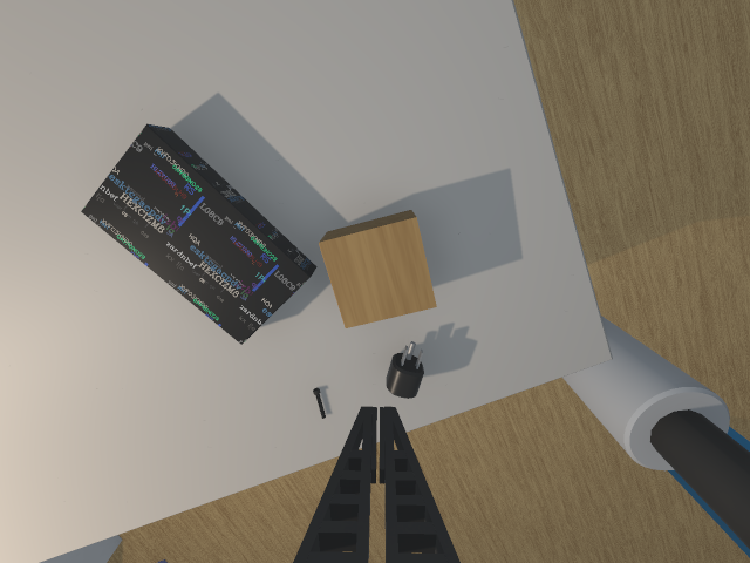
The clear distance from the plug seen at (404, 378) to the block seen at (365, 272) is 37 mm.
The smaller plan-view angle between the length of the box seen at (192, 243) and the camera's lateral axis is 46 deg.
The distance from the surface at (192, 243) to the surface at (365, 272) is 126 mm.
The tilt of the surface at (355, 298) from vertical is 90 deg.
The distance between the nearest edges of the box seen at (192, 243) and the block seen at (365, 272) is 16 mm.
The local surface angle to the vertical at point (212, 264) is 90 deg.
